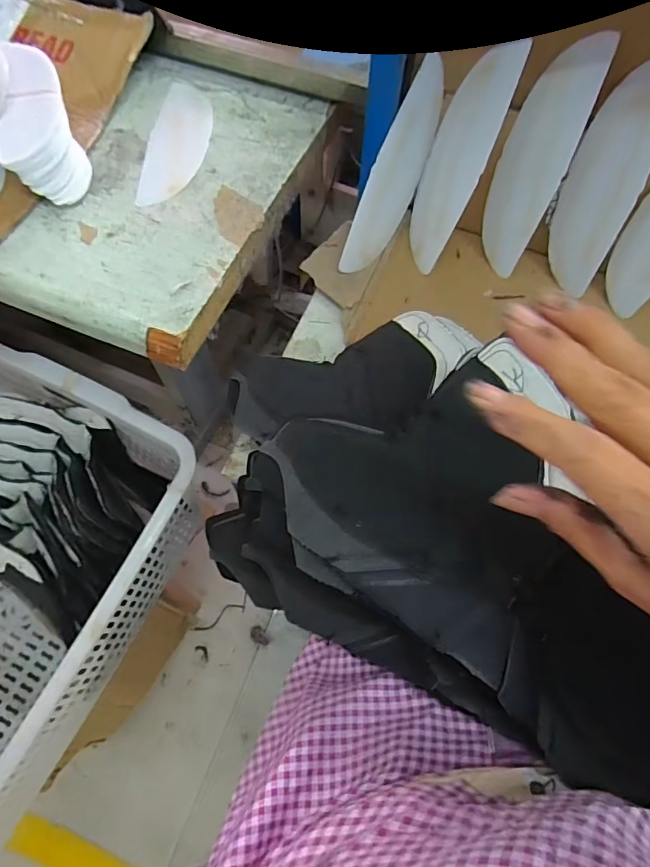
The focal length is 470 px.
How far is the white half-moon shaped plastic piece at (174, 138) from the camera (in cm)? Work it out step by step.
Opposite edges: (186, 83), (144, 207)
Physical span ≈ 15.8 cm
Span in the image = sqrt((186 - 144)^2 + (207 - 83)^2) = 131 px
Depth = focal length * physical span / span in the image = 470 * 15.8 / 131 = 56.7 cm
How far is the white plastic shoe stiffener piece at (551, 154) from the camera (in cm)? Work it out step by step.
Opposite edges: (600, 32), (496, 274)
Physical span ≈ 27.9 cm
Span in the image = sqrt((600 - 496)^2 + (274 - 32)^2) = 263 px
Depth = focal length * physical span / span in the image = 470 * 27.9 / 263 = 49.9 cm
